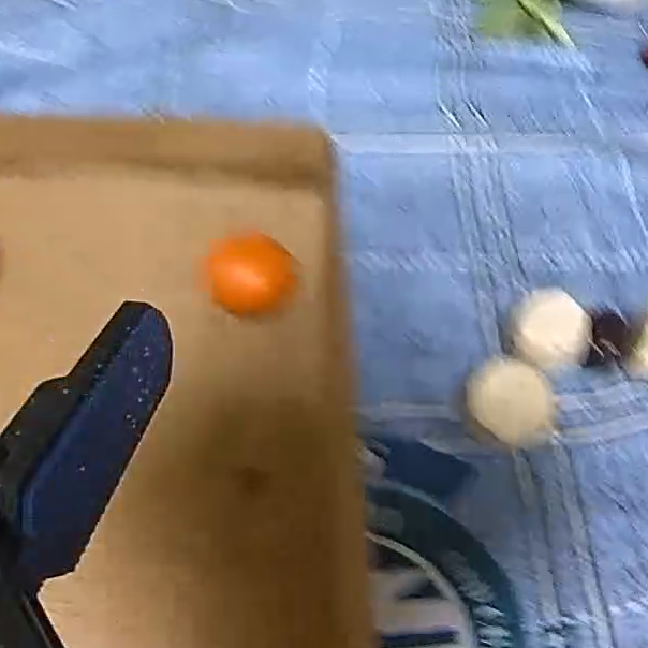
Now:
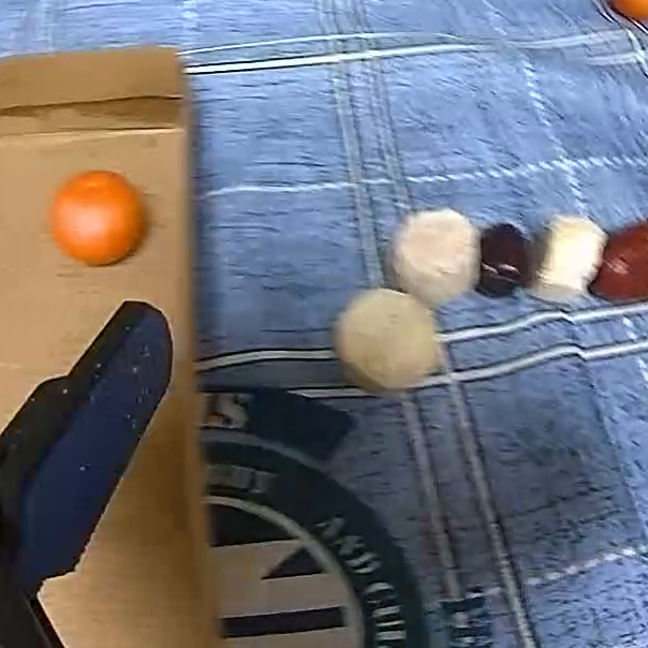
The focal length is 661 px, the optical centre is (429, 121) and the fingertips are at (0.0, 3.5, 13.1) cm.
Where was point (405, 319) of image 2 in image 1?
[520, 386]
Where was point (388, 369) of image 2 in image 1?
[506, 428]
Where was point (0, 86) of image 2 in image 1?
[144, 139]
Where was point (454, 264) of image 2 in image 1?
[564, 340]
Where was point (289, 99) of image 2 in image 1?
[414, 177]
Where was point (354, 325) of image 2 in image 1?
[477, 388]
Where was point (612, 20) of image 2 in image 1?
out of view
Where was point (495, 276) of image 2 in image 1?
[598, 354]
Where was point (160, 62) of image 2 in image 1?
[309, 139]
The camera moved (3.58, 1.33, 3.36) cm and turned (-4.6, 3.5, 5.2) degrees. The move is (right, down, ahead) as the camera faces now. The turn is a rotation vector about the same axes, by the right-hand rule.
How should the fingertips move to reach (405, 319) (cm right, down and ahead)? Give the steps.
Same point in image 1: (520, 386)
Lens distortion: too large to triangulate
Depth by eye: about 18.8 cm
Right of the camera: about -0.7 cm
Down from the camera: about 5.8 cm
From the fingertips = (right, down, depth) - fingertips = (-0.7, 5.8, 18.8) - (0.0, 3.5, 13.1) = (-0.7, 2.3, 5.7) cm
If I closed now, would that point be between the fingertips? no
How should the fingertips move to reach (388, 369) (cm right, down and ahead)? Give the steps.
Same point in image 1: (506, 428)
Lens distortion: too large to triangulate
Depth by eye: about 18.1 cm
Right of the camera: about -1.2 cm
Down from the camera: about 7.2 cm
From the fingertips = (right, down, depth) - fingertips = (-1.2, 7.2, 18.1) - (0.0, 3.5, 13.1) = (-1.2, 3.7, 5.0) cm
If I closed now, would that point be between the fingertips? no
